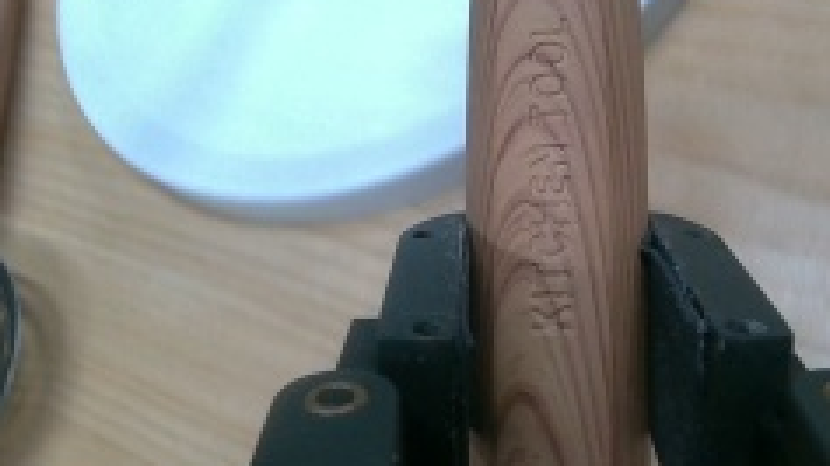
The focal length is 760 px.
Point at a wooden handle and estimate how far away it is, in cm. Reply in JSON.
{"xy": [555, 190], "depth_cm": 9.4}
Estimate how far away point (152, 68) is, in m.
0.21
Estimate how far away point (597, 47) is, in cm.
9.7
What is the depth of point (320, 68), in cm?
19.1
